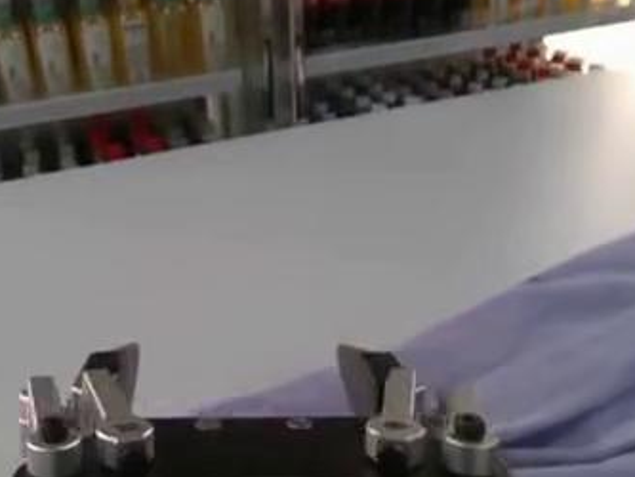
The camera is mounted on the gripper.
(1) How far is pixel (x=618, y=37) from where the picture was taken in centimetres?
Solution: 181.2
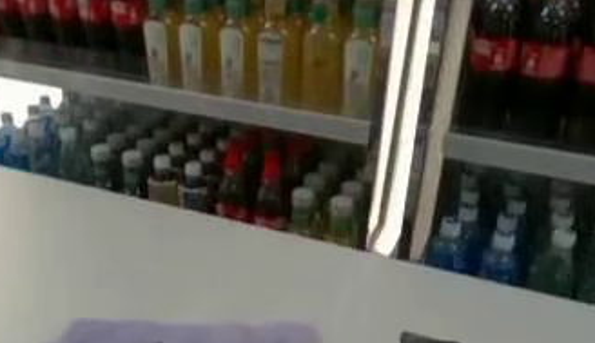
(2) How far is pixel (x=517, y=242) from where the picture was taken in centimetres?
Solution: 97.3
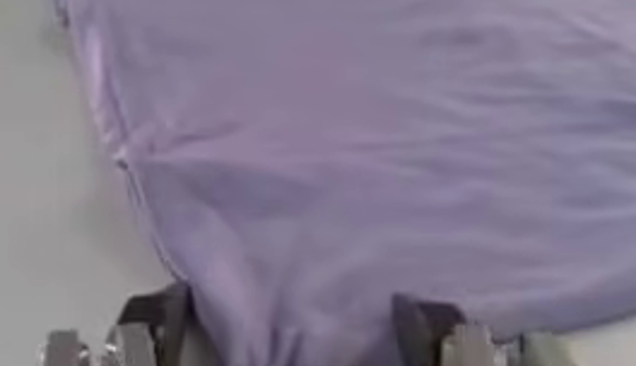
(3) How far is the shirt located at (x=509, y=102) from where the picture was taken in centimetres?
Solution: 39.3
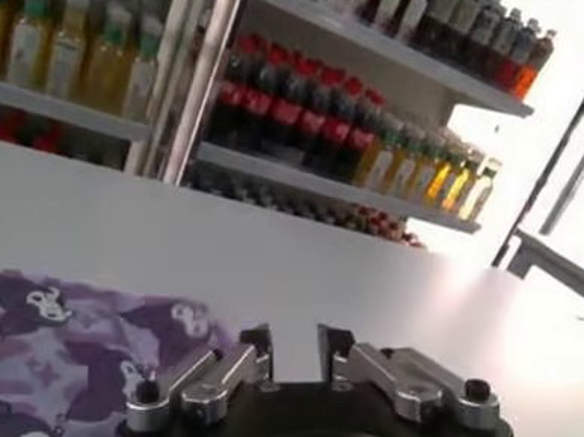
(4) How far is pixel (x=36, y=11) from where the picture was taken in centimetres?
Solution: 87.3
